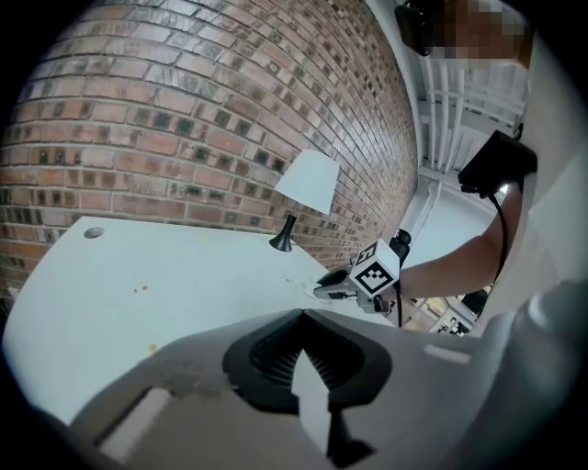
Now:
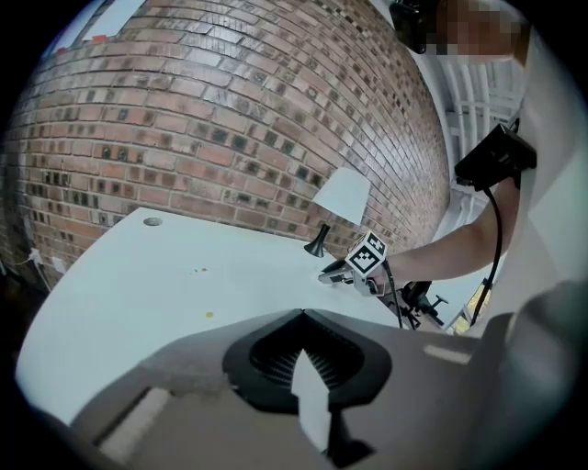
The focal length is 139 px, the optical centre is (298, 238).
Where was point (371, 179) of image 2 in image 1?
[340, 164]
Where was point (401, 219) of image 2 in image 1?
[370, 205]
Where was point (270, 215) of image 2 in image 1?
[227, 208]
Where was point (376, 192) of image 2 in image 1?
[345, 178]
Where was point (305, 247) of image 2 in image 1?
[270, 242]
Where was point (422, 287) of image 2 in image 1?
hidden
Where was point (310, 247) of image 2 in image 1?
[275, 241]
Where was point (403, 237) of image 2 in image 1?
[373, 222]
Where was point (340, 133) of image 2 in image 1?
[305, 113]
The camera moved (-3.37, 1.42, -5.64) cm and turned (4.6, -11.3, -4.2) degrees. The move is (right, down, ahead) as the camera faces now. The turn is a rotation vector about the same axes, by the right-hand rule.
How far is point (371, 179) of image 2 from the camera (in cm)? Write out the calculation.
In image 1: (340, 164)
Lens distortion: too large to triangulate
Estimated depth ~ 72.1 cm
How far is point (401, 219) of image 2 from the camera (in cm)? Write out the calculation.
In image 1: (370, 205)
Lens distortion: too large to triangulate
Estimated depth ~ 111.7 cm
